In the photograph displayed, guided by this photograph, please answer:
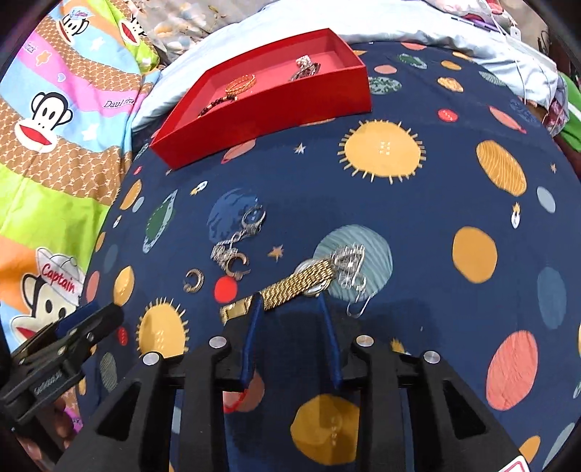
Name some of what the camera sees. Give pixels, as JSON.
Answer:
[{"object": "gold watch band", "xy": [291, 287]}]

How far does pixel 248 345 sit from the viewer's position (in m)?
0.077

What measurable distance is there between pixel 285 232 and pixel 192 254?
0.271ft

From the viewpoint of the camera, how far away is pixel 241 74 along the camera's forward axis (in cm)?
32.2

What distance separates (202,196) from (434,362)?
21.5 centimetres

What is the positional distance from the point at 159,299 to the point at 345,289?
0.154 meters

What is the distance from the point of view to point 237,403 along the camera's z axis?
114 mm

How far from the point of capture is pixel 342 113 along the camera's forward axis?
0.591 ft

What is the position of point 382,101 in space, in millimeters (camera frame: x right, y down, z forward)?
(91, -143, 179)

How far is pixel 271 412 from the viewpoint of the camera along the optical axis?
10.6 cm

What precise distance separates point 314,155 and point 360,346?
0.149 m

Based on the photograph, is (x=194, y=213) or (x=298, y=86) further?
(x=194, y=213)

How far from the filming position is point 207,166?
220mm

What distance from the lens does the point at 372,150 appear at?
0.157m

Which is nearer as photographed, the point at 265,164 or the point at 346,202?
the point at 346,202

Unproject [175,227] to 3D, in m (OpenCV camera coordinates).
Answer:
(-0.112, -0.017, 0.198)

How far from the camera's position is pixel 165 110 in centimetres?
37.4

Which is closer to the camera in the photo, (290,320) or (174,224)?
(290,320)
